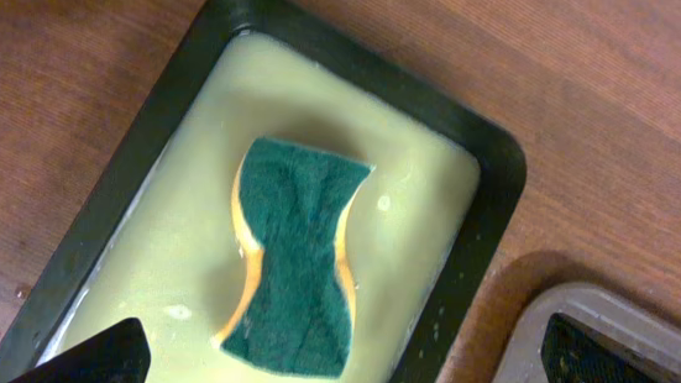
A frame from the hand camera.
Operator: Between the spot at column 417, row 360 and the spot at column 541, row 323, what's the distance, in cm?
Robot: 9.1 centimetres
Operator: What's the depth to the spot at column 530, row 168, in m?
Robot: Approximately 0.265 metres.
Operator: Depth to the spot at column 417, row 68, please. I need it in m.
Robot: Looks like 0.257 metres.
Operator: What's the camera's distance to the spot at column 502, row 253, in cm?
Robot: Close to 25.8 centimetres.
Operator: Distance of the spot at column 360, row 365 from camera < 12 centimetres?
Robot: no
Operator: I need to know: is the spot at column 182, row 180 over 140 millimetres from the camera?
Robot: yes
